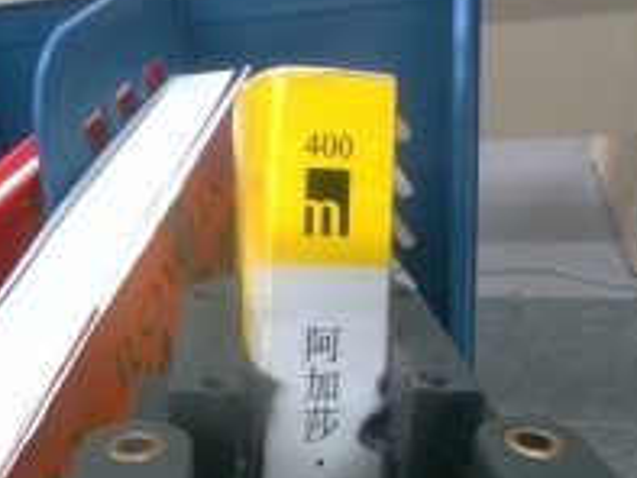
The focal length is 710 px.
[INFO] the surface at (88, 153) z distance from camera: 6.3 inches
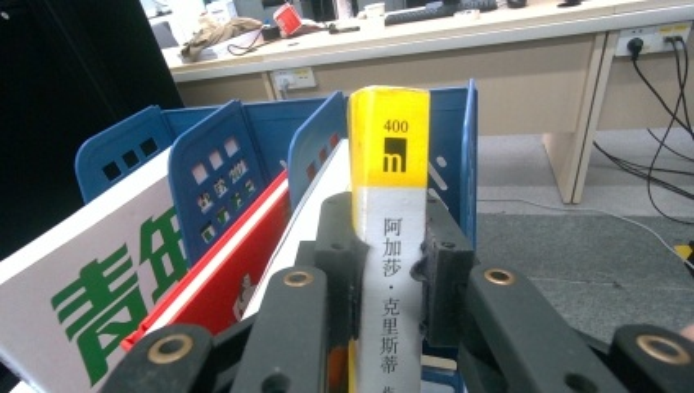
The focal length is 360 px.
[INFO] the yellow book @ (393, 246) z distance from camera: 3.4 inches
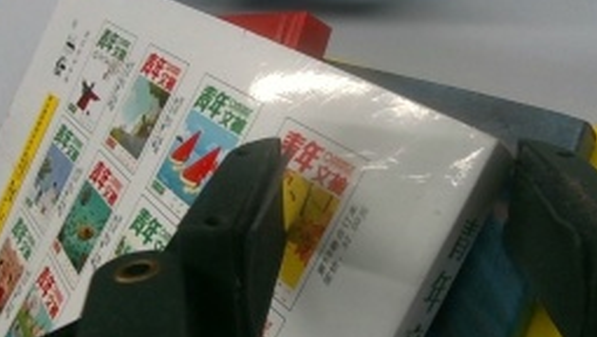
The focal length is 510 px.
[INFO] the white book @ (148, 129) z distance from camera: 5.7 inches
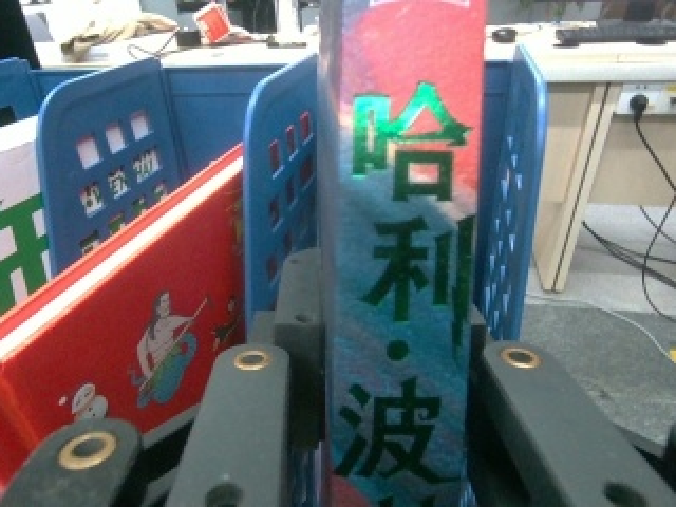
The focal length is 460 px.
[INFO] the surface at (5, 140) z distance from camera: 6.2 inches
